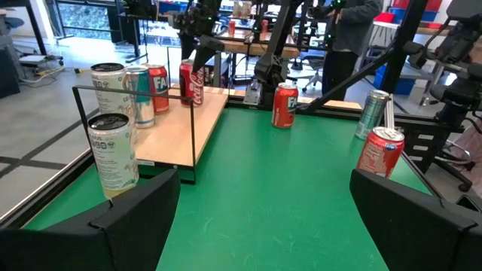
Operator: If a cover slid in from the right edge of the image, would the white can seen at (109,130) be hidden after or before the red can seen at (382,150)?
Robot: after
Operator: Which half of the picture (left or right) would you mask so that the white can seen at (109,130) disappears?
Robot: left
